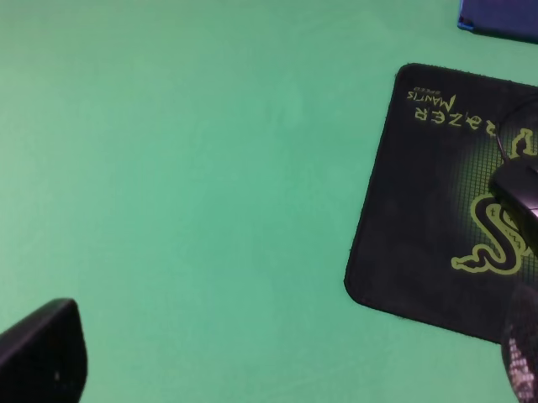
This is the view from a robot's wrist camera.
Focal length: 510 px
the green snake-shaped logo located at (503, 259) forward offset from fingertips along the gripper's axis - 22.8 cm
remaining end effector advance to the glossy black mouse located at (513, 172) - 28.8 cm
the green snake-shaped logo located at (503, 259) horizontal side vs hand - right
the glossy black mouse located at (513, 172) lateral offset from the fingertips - 19.1 cm to the right
